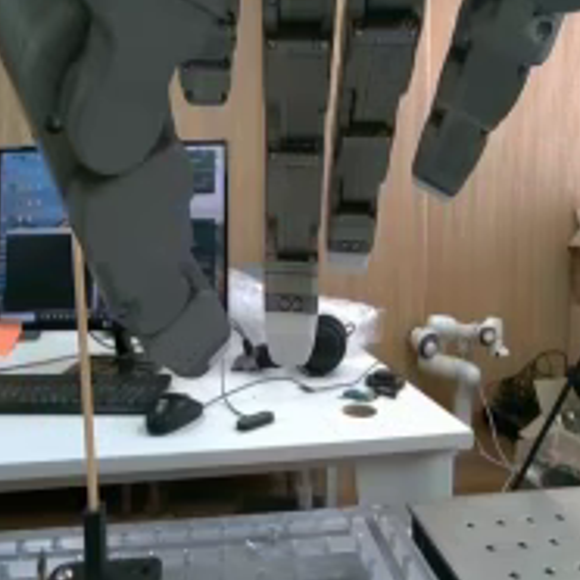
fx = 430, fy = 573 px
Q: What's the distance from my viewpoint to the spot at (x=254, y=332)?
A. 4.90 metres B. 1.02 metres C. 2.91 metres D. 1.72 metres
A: B
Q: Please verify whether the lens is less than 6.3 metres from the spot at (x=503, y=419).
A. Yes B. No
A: A
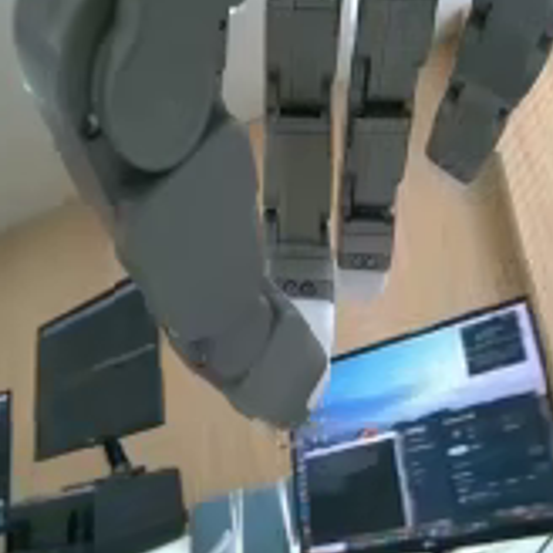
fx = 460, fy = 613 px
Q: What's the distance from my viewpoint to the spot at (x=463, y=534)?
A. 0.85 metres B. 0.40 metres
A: A
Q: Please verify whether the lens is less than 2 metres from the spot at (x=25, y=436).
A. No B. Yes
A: A
